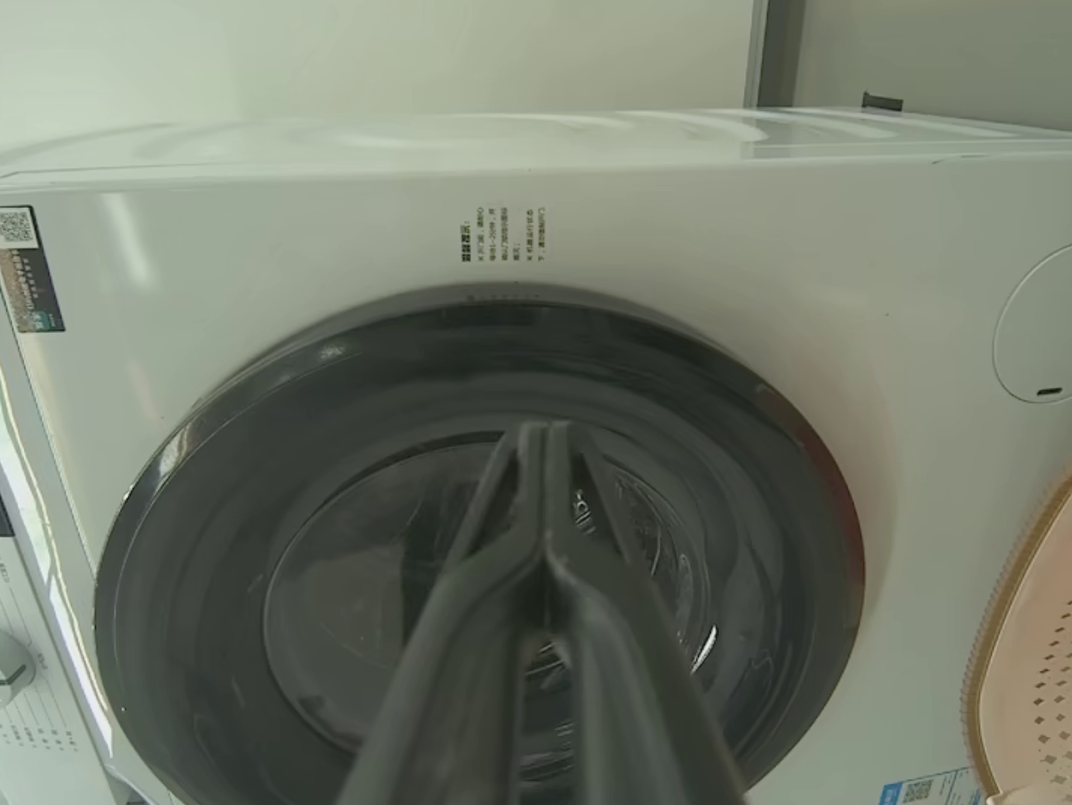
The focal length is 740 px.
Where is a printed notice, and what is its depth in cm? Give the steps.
Position in the image: (501, 230)
Edge pixels: (459, 233), (546, 233)
Span in pixels = 546 - 459 = 87 px
True span ≈ 4.7 cm
Depth = focal length × true span / span in pixels = 740 × 4.7 / 87 = 40.0 cm
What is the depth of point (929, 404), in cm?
48.0
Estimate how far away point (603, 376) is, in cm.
42.3
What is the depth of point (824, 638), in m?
0.505
